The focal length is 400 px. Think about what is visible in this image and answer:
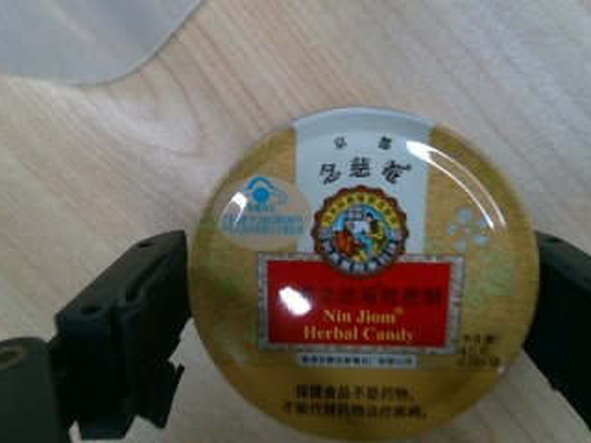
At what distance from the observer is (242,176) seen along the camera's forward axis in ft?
0.237

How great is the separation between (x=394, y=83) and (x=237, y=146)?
0.040 m

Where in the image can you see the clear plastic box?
[58,35]

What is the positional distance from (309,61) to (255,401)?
76mm

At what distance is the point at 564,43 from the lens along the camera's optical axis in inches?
3.45

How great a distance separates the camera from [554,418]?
0.351 feet

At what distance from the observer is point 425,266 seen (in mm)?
76

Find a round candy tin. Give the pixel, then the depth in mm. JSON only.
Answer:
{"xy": [364, 277], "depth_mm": 77}

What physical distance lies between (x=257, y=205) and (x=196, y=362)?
2.29 inches

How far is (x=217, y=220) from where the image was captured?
0.248 ft

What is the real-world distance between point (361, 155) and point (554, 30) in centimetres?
5.7

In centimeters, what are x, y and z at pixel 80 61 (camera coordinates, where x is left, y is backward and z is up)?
(5.1, -9.6, 3.8)

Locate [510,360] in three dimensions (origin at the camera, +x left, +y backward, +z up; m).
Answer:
(-0.039, -0.071, -0.025)

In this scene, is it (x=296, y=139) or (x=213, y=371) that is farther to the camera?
(x=213, y=371)

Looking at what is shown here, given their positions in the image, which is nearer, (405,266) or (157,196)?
(405,266)

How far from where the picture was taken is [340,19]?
9.0cm

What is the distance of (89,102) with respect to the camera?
0.098m

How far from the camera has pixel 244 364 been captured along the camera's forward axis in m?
0.083

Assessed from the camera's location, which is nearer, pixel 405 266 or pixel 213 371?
pixel 405 266

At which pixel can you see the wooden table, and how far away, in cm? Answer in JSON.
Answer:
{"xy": [58, 194], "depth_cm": 10.4}
